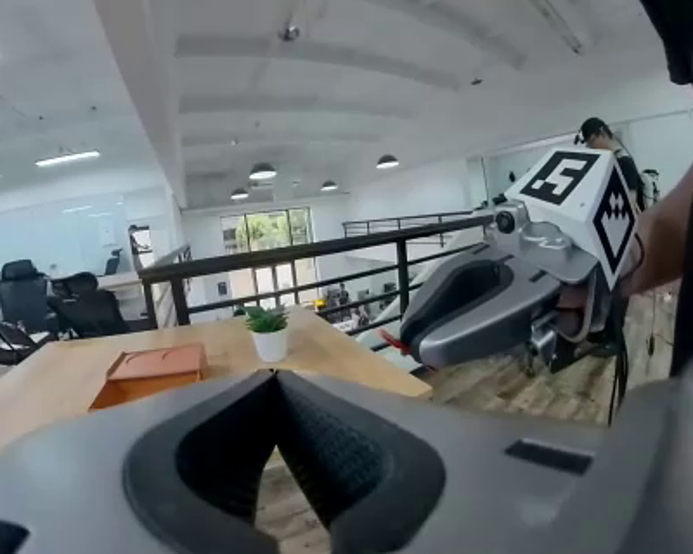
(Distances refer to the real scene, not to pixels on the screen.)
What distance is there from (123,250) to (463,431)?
595.6cm

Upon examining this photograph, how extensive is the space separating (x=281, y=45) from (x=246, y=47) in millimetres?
510

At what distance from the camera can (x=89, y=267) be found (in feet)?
11.852

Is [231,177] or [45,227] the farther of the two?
[231,177]

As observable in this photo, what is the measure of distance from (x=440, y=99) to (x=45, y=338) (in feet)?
26.264

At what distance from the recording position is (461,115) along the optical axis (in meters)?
5.631

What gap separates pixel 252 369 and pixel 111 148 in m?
6.133

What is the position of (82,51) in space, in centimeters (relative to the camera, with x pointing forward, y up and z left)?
(139.8, 275.0, 302.8)

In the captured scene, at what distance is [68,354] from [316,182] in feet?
23.897

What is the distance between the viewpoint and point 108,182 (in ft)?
12.260

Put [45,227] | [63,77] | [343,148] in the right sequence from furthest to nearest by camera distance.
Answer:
1. [343,148]
2. [45,227]
3. [63,77]

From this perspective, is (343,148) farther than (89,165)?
Yes

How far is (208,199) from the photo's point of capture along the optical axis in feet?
20.573

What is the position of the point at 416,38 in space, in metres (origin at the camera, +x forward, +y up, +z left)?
(3.195, 3.590, -1.320)

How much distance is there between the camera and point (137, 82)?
998 mm

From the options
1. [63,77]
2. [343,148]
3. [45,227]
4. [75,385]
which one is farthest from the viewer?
[343,148]

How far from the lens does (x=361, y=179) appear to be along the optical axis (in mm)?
7642

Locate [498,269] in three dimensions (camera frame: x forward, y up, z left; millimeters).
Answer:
(211, 4, -124)

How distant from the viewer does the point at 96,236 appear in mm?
3668

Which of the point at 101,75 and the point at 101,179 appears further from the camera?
the point at 101,179

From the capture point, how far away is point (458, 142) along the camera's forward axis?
5.998 m

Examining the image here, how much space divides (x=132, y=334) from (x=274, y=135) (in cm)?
590.3

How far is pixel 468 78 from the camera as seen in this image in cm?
456.7
